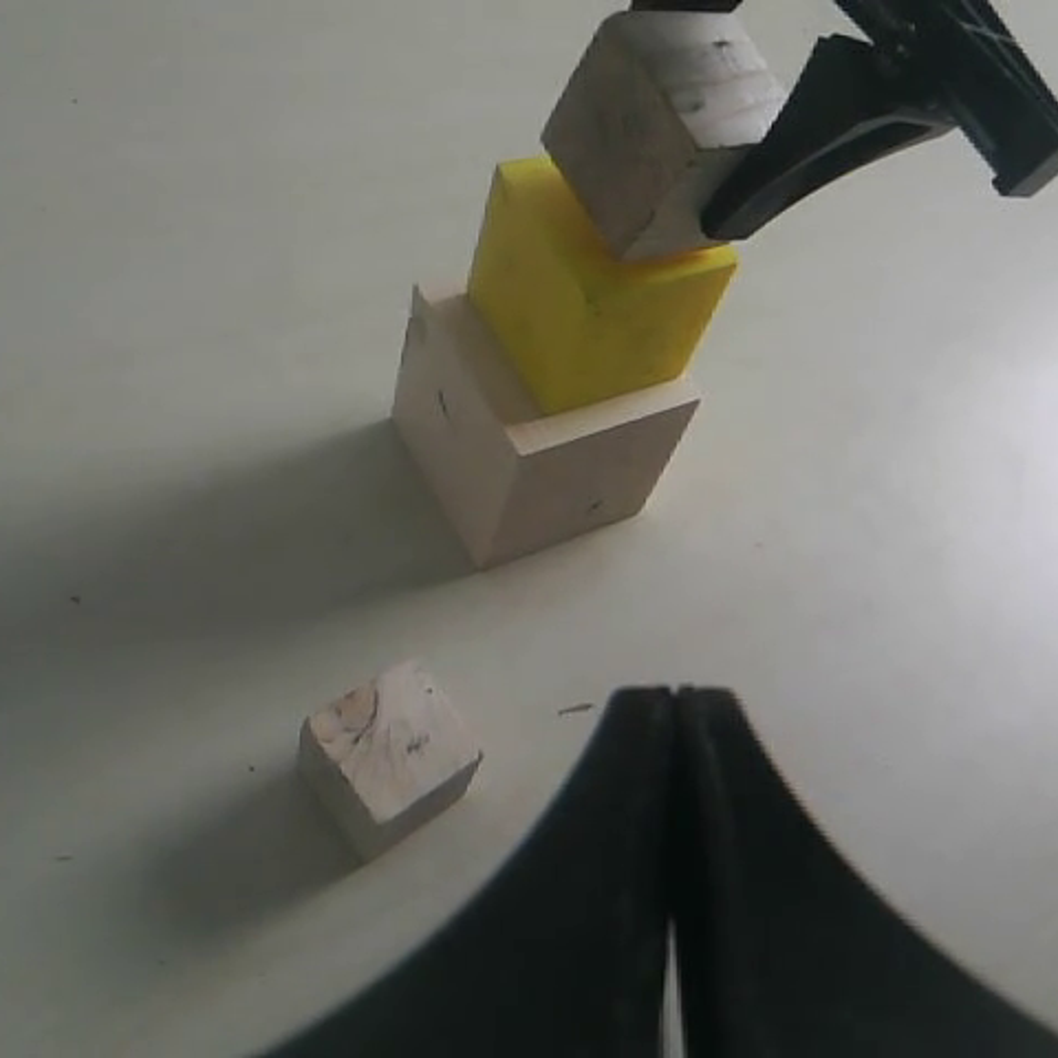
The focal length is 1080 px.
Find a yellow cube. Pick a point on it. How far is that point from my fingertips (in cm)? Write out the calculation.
Where the fingertips would meet: pixel (687, 769), depth ~ 12.0 cm
Yellow cube: pixel (591, 325), depth ~ 33.5 cm
Forward = object depth - fingertip depth = 33.5 - 12.0 = 21.5 cm
Right of the fingertips ~ -2.7 cm
Down from the fingertips ~ -8.0 cm
Straight-line distance = sqrt(forward**2 + right**2 + down**2) = sqrt(21.5**2 + (-2.7)**2 + (-8.0)**2) = 23.1 cm
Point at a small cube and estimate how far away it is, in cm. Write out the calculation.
Location: (391, 754)
Opposite edges: (319, 802), (455, 711)
Size in the image = sqrt((455 - 319)**2 + (802 - 711)**2) = 164 px
Real size ~ 5.1 cm
Depth = focal length * real size / size in the image = 1080 * 5.1 / 164 = 33.6 cm
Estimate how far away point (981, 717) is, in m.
0.454
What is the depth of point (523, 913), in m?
0.074
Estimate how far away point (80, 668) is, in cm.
35.2
